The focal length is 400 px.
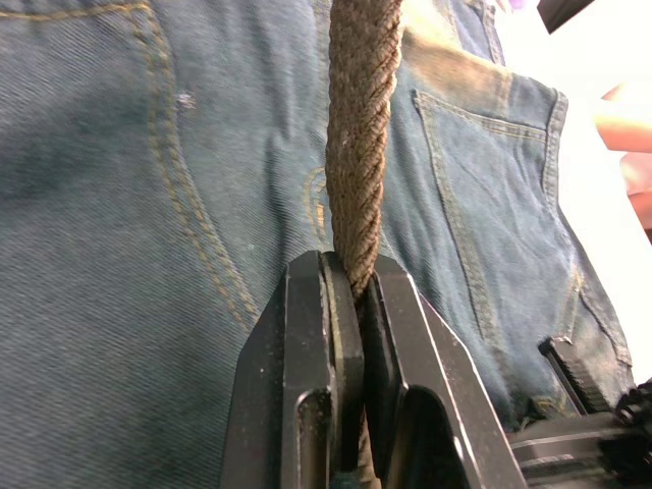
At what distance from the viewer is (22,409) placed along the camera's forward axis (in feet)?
0.326

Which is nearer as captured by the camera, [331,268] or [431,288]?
[331,268]

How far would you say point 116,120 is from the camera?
0.134m

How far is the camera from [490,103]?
34.1cm

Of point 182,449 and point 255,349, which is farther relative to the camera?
point 182,449

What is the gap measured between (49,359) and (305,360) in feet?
0.279

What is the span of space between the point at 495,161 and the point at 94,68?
0.287 meters

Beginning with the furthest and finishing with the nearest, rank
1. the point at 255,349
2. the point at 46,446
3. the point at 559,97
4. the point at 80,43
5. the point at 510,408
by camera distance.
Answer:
the point at 559,97, the point at 510,408, the point at 80,43, the point at 46,446, the point at 255,349

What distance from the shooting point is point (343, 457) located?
0.220 feet

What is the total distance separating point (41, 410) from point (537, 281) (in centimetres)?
30.0

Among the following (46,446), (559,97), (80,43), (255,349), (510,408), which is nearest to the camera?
(255,349)

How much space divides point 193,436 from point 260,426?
0.077 metres

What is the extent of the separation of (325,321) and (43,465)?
0.087 metres

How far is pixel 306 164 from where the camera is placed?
0.181m

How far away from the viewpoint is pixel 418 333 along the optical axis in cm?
6.5

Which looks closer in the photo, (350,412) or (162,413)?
(350,412)

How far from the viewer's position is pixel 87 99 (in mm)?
129

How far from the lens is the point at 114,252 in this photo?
0.403ft

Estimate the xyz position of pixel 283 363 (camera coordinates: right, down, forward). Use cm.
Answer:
(-0.7, 1.8, 6.1)

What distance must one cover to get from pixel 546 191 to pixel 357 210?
35.0 cm

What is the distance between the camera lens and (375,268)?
7.7cm

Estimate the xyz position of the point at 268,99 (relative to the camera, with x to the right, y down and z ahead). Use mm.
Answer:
(-26, -64, 178)

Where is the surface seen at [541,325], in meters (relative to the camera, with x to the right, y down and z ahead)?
(0.148, 0.057, 0.275)
